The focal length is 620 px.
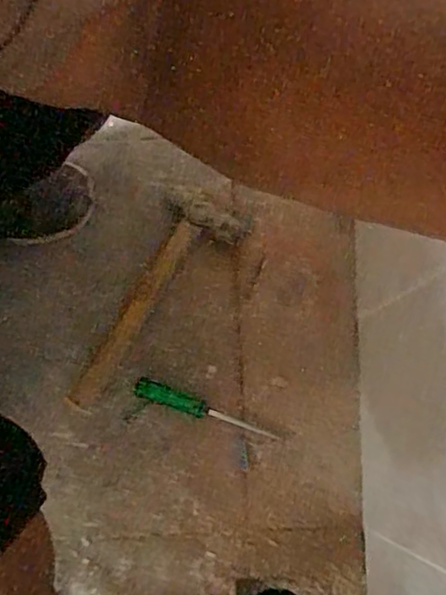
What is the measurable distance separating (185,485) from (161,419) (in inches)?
3.29

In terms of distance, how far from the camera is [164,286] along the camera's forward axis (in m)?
0.80

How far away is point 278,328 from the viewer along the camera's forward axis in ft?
2.60

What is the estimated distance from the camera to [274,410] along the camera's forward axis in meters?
0.77

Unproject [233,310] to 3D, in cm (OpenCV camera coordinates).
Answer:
(1.3, 1.6, 79.7)

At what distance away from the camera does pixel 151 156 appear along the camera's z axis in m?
0.81

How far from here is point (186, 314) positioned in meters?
0.79

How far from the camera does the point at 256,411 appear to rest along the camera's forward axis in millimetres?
765

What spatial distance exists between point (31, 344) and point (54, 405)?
80mm

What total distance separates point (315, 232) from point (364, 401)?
225mm

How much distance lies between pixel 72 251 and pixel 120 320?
0.11 meters

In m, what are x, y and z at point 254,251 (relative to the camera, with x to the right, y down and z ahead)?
(0.040, -0.059, 0.807)

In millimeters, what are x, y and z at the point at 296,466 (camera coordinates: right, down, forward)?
(89, 205, 761)

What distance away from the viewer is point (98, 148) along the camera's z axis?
2.640 ft

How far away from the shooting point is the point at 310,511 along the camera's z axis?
2.480 ft

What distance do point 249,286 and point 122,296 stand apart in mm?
164

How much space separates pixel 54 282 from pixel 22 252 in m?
0.05

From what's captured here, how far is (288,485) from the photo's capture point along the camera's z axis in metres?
0.76
